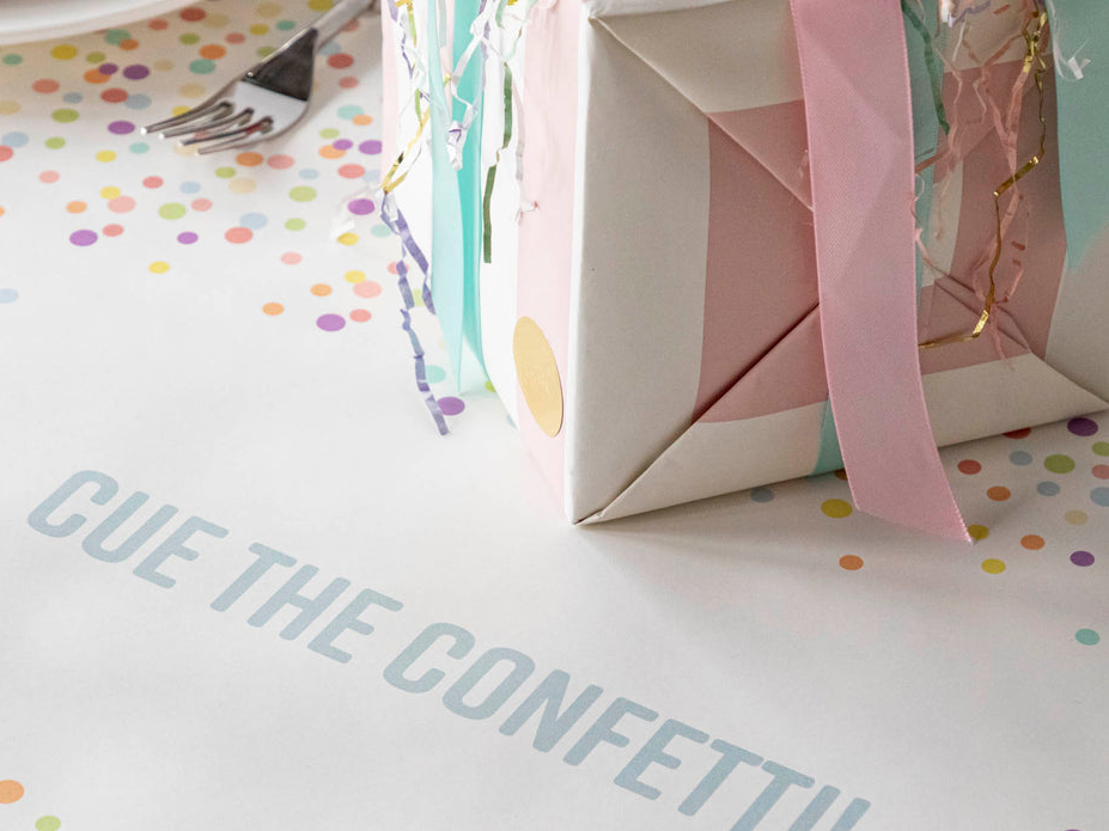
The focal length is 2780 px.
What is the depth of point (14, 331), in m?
0.902
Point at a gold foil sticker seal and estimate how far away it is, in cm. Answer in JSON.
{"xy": [538, 377], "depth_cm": 82.6}
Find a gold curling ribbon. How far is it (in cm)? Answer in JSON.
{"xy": [1012, 182], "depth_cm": 80.3}
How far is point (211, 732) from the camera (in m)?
0.774
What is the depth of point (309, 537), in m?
0.833
